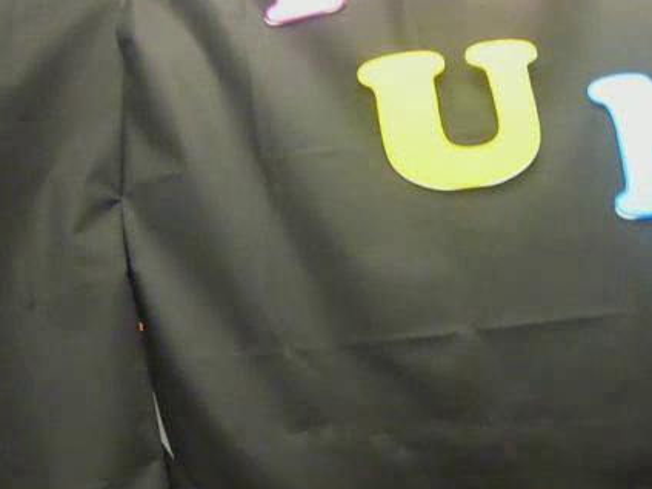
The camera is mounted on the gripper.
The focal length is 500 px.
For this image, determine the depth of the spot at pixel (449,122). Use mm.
It's 704 mm away.
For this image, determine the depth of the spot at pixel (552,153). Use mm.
It's 665 mm away.
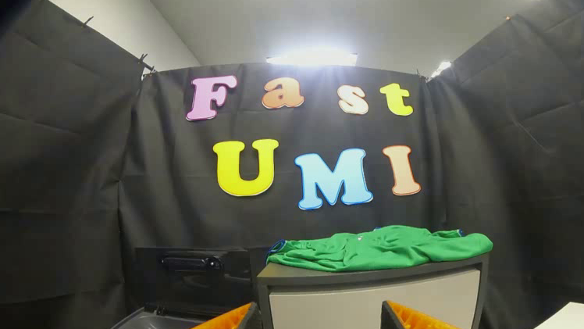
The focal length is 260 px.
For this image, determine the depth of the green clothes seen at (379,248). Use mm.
It's 417 mm away.
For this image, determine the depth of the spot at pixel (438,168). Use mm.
It's 1197 mm away.
